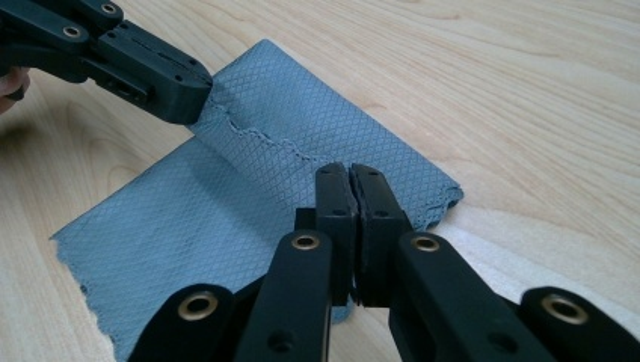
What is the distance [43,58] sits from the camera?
0.11m

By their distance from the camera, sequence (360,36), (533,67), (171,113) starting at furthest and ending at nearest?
1. (360,36)
2. (533,67)
3. (171,113)

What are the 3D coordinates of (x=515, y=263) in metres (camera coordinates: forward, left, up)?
(0.128, -0.077, -0.032)

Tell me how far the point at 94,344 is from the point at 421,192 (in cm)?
14.2

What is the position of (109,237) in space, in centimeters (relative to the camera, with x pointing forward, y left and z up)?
(15.3, 9.8, -2.6)

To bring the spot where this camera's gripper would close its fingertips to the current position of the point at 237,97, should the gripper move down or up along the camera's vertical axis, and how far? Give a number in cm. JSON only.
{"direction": "up", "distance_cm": 4.9}

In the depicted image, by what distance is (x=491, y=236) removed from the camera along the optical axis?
135 millimetres

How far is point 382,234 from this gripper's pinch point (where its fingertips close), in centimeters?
3.9

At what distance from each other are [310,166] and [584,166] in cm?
13.0

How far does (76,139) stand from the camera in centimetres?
19.3

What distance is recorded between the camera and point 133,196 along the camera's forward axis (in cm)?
16.1

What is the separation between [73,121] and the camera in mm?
202

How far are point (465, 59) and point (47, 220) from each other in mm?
244

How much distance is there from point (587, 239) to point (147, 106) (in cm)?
18.5

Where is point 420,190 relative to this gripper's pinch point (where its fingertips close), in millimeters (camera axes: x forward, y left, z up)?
(9, -29, 5)

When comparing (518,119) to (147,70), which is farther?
(518,119)

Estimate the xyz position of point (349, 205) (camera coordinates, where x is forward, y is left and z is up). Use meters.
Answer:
(0.078, -0.007, -0.006)

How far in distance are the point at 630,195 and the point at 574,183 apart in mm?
21

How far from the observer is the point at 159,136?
186 mm

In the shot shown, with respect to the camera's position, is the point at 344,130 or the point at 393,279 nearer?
the point at 393,279

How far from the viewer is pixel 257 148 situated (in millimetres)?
119

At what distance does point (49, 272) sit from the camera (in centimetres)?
14.8

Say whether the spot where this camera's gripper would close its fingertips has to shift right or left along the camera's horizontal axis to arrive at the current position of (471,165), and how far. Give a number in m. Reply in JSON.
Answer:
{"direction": "right", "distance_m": 0.063}

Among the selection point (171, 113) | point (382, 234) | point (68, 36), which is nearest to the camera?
point (382, 234)

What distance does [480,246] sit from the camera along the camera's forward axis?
0.436 feet

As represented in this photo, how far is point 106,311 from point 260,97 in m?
0.12
